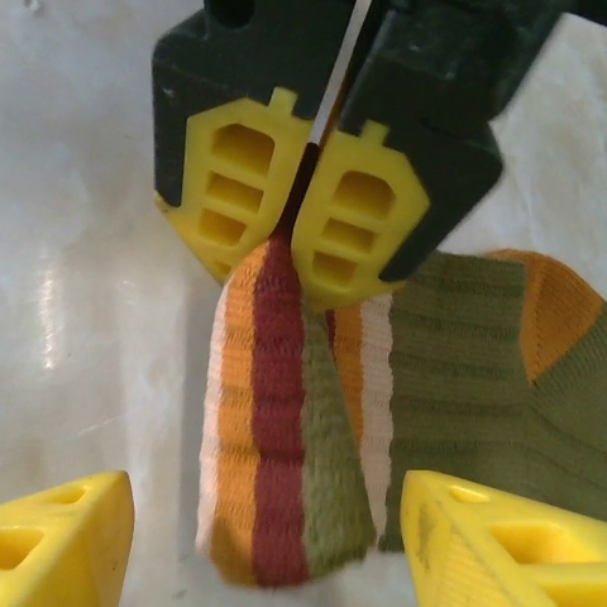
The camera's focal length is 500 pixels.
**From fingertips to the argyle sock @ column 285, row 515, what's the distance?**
0.5 cm

